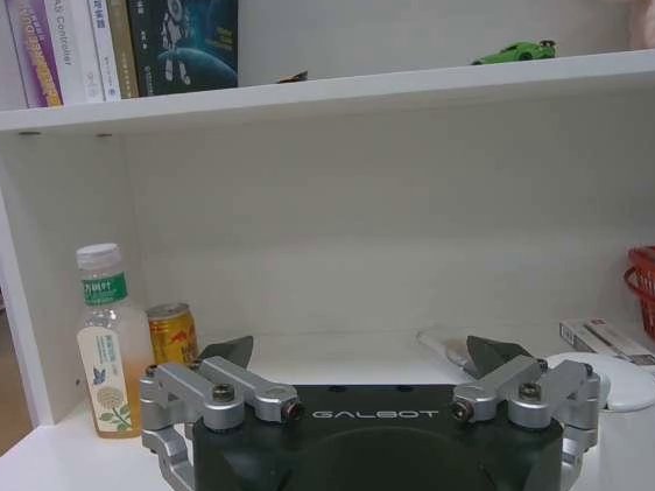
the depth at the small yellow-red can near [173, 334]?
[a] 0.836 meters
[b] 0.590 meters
b
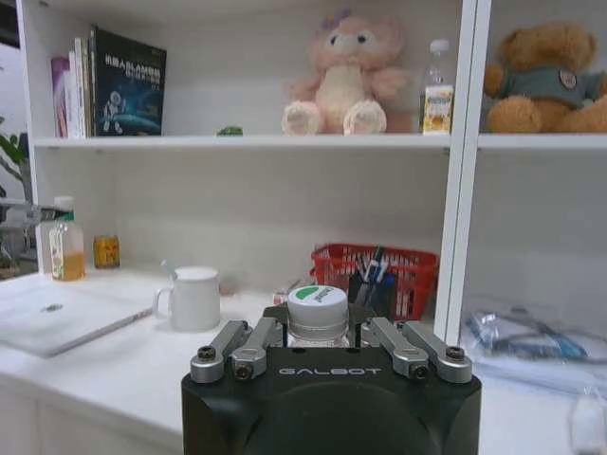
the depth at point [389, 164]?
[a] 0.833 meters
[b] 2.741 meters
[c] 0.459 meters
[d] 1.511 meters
a
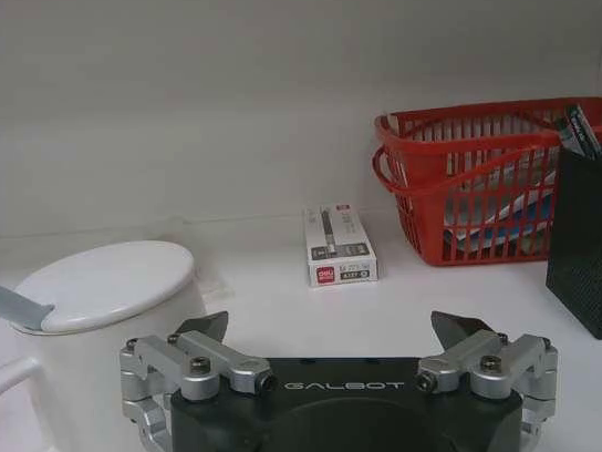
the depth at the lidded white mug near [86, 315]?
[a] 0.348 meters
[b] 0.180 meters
b
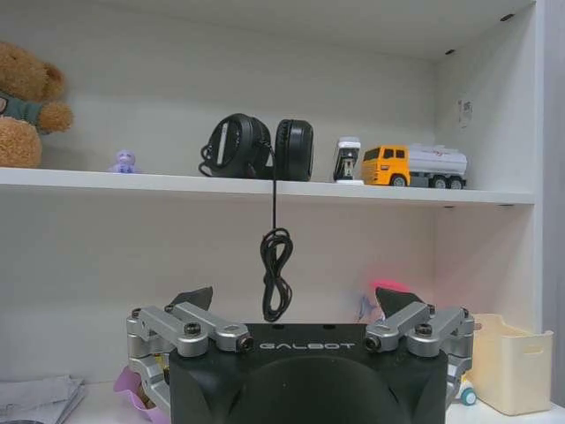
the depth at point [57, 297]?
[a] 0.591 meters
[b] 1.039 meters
a
